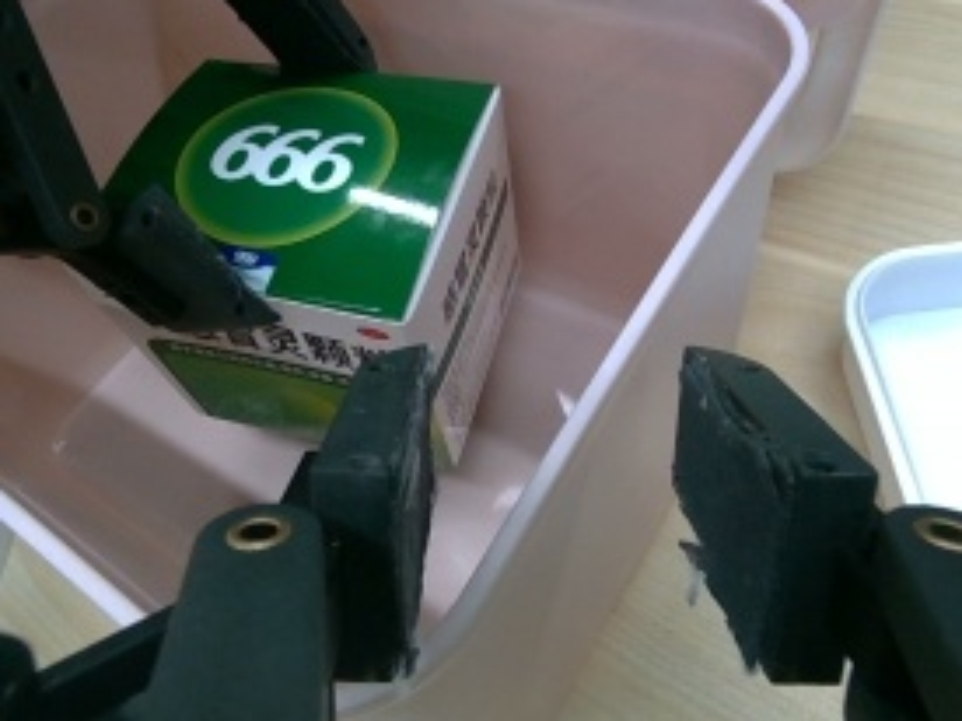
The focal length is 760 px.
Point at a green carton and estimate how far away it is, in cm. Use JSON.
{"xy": [327, 225], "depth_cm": 16.7}
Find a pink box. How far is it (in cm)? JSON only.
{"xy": [659, 288], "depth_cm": 9.5}
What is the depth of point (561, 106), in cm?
20.3
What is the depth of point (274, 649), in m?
0.055
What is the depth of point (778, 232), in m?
0.275
